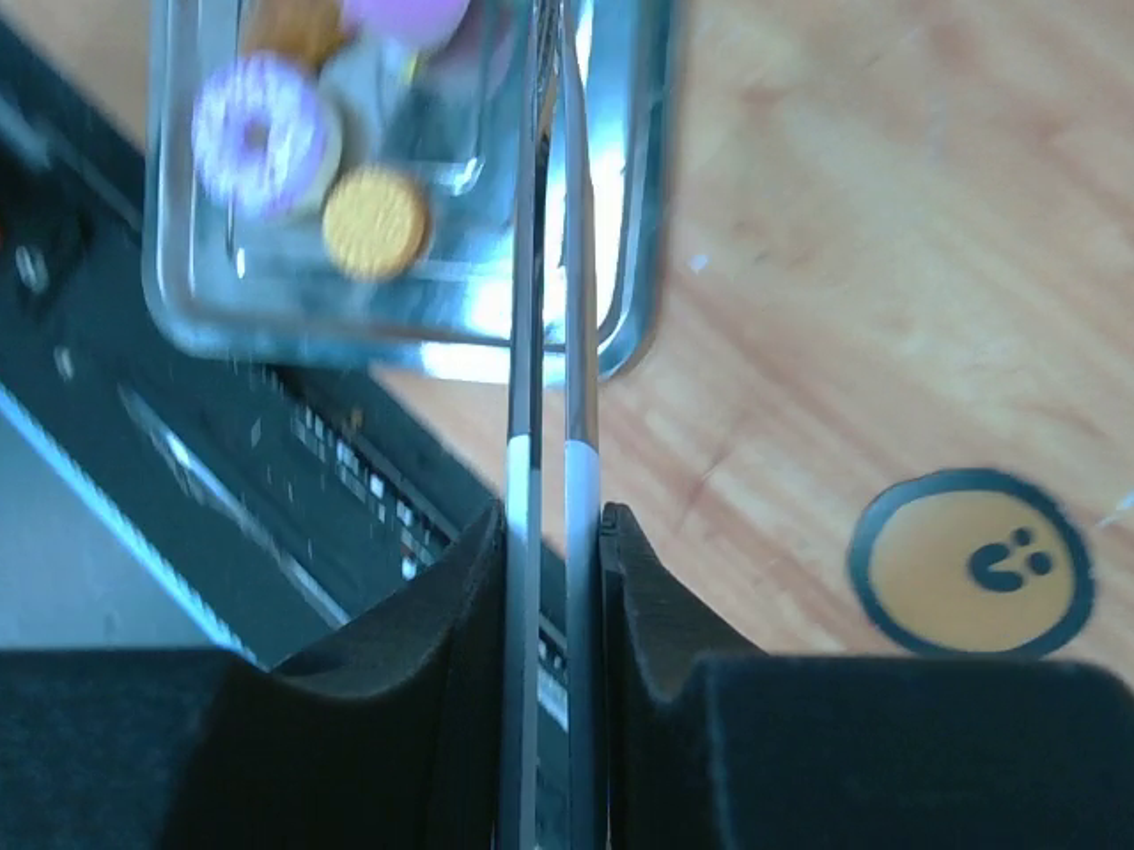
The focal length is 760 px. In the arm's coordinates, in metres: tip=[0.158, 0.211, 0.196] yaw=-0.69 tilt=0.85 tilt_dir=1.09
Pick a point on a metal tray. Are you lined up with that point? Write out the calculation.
Metal tray: at (252, 300)
Going straight down, the gripper lands at: (680, 446)
Gap right in the image: about -0.213 m
Gap up in the image: about 0.070 m
Image right, in the arm's axes = (cos(yaw), sin(yaw)) = (cos(-0.69), sin(-0.69)) = (0.771, -0.637)
Image up, in the arm's axes = (-sin(yaw), cos(yaw)) = (0.637, 0.771)
Move = gap right * image right + gap up * image up = -0.213 * (0.771, -0.637) + 0.070 * (0.637, 0.771) = (-0.120, 0.190) m
Goal = tip + move = (0.158, 0.211) + (-0.120, 0.190) = (0.038, 0.401) m
Distance to move = sqrt((-0.120)^2 + 0.190^2) = 0.225 m
Lined up (within 0.02 m)? 0.225 >= 0.02, so no
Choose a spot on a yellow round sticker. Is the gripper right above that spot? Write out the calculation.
Yellow round sticker: at (971, 579)
Going straight down, the gripper lands at: (680, 446)
Gap right in the image: about 0.117 m
Gap up in the image: about -0.051 m
Image right, in the arm's axes = (cos(yaw), sin(yaw)) = (cos(-0.69), sin(-0.69)) = (0.771, -0.637)
Image up, in the arm's axes = (-sin(yaw), cos(yaw)) = (0.637, 0.771)
Move = gap right * image right + gap up * image up = 0.117 * (0.771, -0.637) + (-0.051) * (0.637, 0.771) = (0.058, -0.114) m
Goal = tip + move = (0.158, 0.211) + (0.058, -0.114) = (0.216, 0.097) m
Distance to move = sqrt(0.058^2 + (-0.114)^2) = 0.128 m
Lined up (within 0.02 m)? 0.128 >= 0.02, so no
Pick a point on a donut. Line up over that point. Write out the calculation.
Donut: at (268, 124)
Going straight down, the gripper lands at: (680, 446)
Gap right in the image: about -0.179 m
Gap up in the image: about 0.144 m
Image right, in the arm's axes = (cos(yaw), sin(yaw)) = (cos(-0.69), sin(-0.69)) = (0.771, -0.637)
Image up, in the arm's axes = (-sin(yaw), cos(yaw)) = (0.637, 0.771)
Move = gap right * image right + gap up * image up = -0.179 * (0.771, -0.637) + 0.144 * (0.637, 0.771) = (-0.046, 0.225) m
Goal = tip + move = (0.158, 0.211) + (-0.046, 0.225) = (0.112, 0.436) m
Distance to move = sqrt((-0.046)^2 + 0.225^2) = 0.230 m
Lined up already (within 0.02 m)? 0.230 >= 0.02, so no
